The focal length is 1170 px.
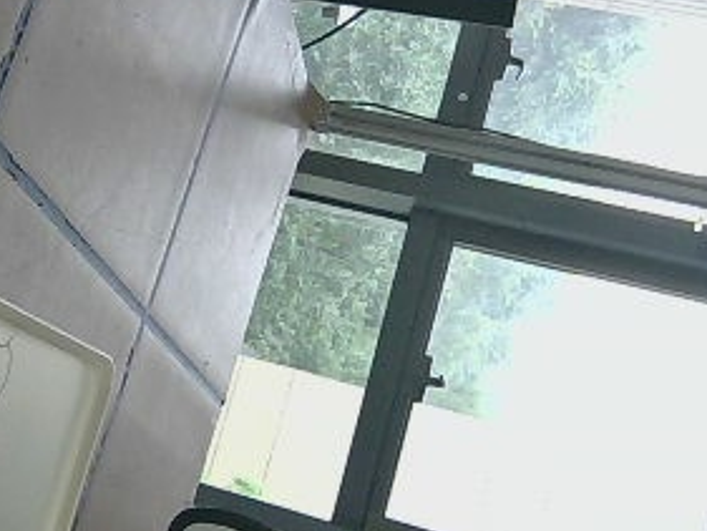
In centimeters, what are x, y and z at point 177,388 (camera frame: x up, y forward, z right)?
(-12.4, 117.1, -17.7)

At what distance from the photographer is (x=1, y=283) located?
27.86 inches

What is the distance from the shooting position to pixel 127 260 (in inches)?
36.80

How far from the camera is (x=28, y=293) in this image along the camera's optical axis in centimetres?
75.5

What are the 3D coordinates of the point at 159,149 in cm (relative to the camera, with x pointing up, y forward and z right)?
(9.5, 94.9, -15.9)

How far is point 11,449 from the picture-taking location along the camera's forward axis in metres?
0.78

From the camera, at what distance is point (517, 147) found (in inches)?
56.85

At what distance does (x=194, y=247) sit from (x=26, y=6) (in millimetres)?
480

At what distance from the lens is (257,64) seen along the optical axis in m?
1.19

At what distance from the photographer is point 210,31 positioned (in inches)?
39.88

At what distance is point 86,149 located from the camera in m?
0.80

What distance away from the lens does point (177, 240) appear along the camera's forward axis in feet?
3.46

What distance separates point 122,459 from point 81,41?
17.34 inches

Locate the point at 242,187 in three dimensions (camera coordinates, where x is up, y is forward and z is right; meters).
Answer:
(0.084, 1.248, -0.118)
